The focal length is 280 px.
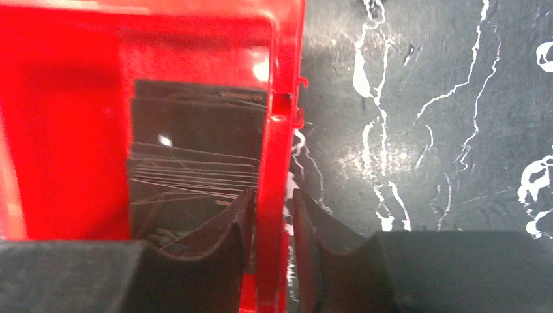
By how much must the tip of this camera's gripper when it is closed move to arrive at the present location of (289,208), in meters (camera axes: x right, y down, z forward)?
(0.010, 0.015, 0.043)

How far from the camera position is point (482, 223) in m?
0.184

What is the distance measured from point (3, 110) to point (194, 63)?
0.285ft

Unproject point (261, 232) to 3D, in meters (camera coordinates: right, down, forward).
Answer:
(-0.006, 0.029, 0.112)

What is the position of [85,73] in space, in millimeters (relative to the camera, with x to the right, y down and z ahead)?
(-97, -44, 141)

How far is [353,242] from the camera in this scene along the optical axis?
0.075 meters

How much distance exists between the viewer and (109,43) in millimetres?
152

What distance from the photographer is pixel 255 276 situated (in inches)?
4.66

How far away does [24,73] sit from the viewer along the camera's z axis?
0.373ft

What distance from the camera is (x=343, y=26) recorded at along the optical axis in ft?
0.517

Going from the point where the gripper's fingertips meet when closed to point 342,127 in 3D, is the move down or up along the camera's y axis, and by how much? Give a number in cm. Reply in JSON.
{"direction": "up", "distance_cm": 3.9}

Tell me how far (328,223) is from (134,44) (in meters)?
0.147

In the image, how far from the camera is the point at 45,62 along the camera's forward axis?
121 mm

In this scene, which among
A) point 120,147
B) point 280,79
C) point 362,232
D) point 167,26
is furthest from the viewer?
point 362,232

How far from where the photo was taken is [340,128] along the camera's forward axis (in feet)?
0.571

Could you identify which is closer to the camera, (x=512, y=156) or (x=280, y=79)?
(x=280, y=79)

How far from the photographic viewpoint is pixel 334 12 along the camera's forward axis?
0.512 feet

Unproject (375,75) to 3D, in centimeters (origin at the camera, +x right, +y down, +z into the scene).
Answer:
(5.7, -4.8, 16.4)

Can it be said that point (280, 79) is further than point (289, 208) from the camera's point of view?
No

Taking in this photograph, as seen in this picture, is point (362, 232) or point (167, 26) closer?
point (167, 26)

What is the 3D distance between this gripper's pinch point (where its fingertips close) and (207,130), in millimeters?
60

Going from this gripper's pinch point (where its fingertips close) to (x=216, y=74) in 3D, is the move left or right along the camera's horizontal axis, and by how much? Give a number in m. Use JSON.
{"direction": "left", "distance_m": 0.033}

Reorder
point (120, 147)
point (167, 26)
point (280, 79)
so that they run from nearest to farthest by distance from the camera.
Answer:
point (280, 79)
point (167, 26)
point (120, 147)

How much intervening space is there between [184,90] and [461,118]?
0.165 meters

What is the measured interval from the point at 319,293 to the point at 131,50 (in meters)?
0.164

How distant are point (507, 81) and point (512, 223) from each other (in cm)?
9.2

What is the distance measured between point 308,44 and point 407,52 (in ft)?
0.184
